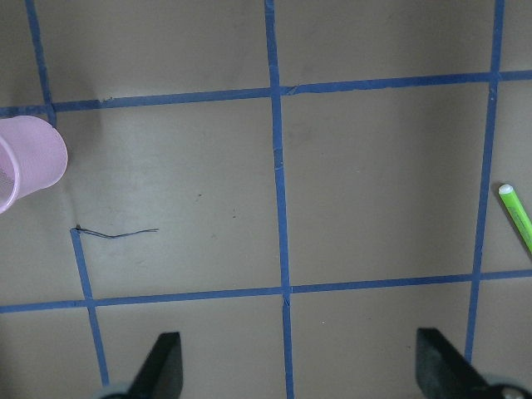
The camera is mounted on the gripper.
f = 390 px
Operator: Please say if the green pen at x=516, y=215 is on the left or right of the tool. Format: JSON
Robot: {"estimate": "right"}
Operator: How far to go forward till I'm level with the green pen at x=516, y=215 in centimeters? No need to be exact. Format: JSON
Robot: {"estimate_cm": 29}
